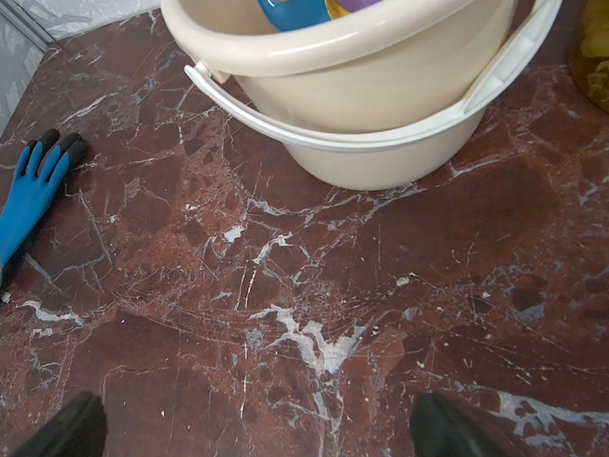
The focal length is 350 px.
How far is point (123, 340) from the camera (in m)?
0.350
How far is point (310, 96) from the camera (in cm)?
18.0
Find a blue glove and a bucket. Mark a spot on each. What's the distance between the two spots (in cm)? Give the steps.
Blue glove: pixel (36, 178), depth ~ 49.0 cm
Bucket: pixel (357, 84), depth ~ 17.1 cm
Offset across the image ~ 35.5 cm
Depth offset = 49.0 - 17.1 = 31.9 cm
Distance = sqrt(offset across the image**2 + depth offset**2) = sqrt(35.5**2 + 31.9**2) = 47.7 cm
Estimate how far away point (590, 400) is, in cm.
19.9
